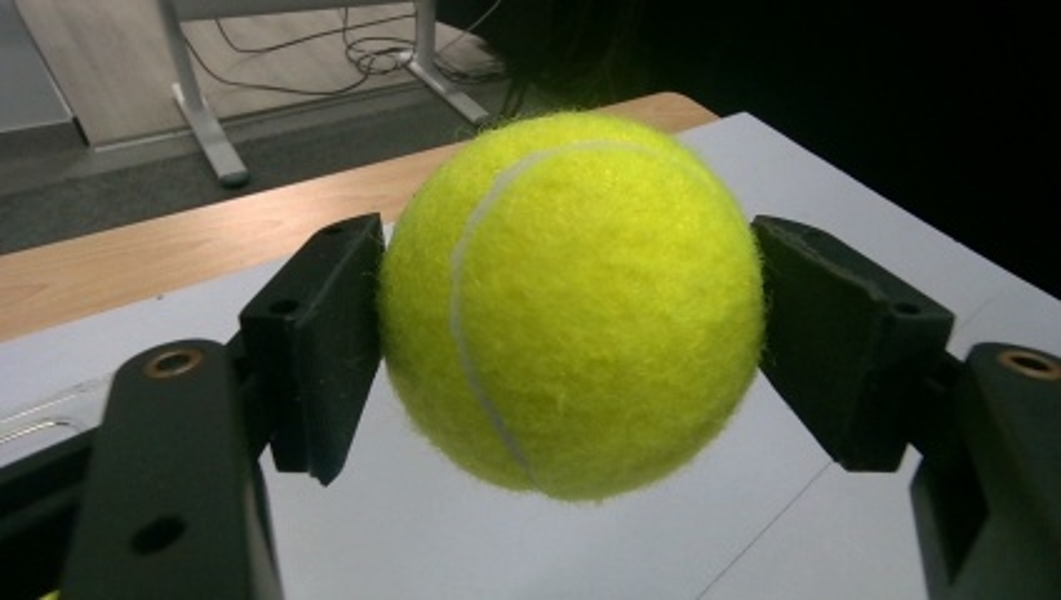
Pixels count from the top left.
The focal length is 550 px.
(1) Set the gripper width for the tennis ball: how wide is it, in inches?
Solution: 2.6 inches
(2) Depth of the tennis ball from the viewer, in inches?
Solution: 3.2 inches
